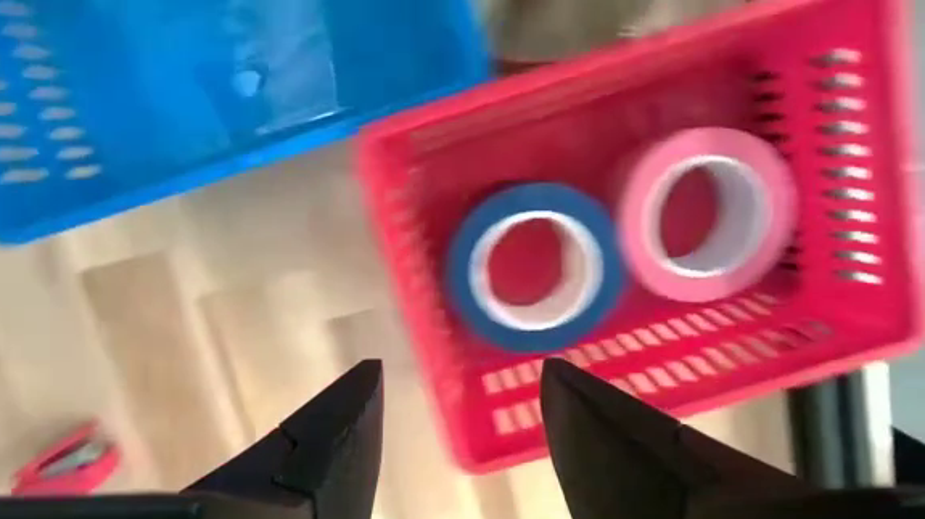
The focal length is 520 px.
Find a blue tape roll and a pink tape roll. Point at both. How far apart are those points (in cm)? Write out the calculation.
Blue tape roll: at (550, 201), depth ≈ 17.6 cm
Pink tape roll: at (702, 275), depth ≈ 18.2 cm
Difference in the image plane ≈ 6.0 cm
Depth difference = 18.2 − 17.6 = 0.6 cm
Total distance = √(difference in the image plane² + depth difference²) = √(6.0² + 0.6²) = 6.0 cm
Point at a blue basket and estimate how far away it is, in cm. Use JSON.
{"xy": [100, 103], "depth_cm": 19.2}
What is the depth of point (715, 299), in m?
0.199
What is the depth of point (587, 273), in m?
0.180
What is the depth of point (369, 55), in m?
0.188
